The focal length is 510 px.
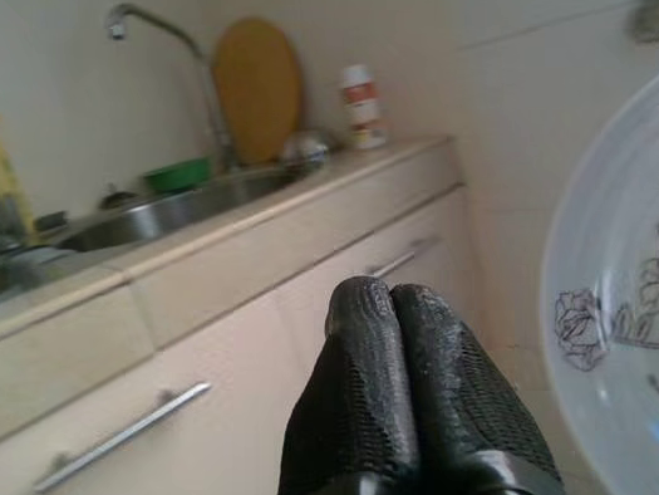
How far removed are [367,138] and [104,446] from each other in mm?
575

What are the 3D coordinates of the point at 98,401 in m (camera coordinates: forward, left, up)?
(0.433, 0.192, -0.128)

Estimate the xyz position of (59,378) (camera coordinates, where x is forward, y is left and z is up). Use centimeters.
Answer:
(41.1, 21.2, -10.4)

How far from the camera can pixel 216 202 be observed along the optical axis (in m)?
0.94

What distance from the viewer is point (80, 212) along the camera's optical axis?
0.93 metres

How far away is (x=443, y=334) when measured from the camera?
7.3 centimetres

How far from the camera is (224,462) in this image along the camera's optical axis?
518mm

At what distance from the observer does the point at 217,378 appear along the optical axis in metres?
0.51

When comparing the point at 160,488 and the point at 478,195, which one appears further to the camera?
the point at 478,195

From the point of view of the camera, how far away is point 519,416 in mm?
61

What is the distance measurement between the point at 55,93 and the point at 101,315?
2.085 ft

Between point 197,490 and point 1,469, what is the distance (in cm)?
17.5

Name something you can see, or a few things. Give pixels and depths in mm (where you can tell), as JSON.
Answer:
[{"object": "tap", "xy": [165, 24], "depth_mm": 951}, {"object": "round wooden board", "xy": [259, 91]}]

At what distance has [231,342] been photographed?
0.52 meters

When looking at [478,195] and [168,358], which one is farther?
[478,195]

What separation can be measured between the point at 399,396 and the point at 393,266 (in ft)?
2.02

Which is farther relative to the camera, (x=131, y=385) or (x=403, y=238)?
(x=403, y=238)

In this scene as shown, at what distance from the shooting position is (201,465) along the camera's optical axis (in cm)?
50.2
